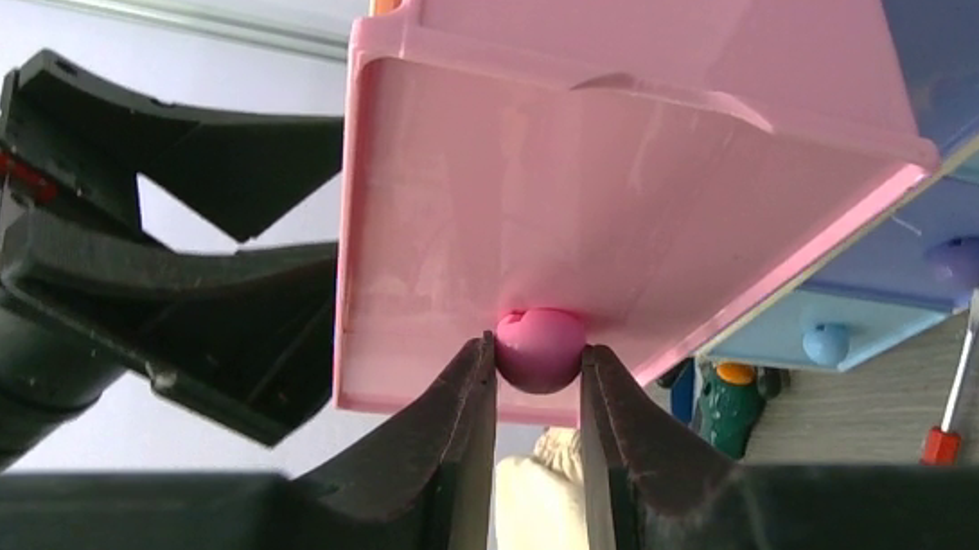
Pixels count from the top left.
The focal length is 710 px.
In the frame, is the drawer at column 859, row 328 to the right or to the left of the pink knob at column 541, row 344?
right

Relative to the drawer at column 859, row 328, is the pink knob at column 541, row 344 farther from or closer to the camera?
closer

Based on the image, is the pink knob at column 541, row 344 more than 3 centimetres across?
no

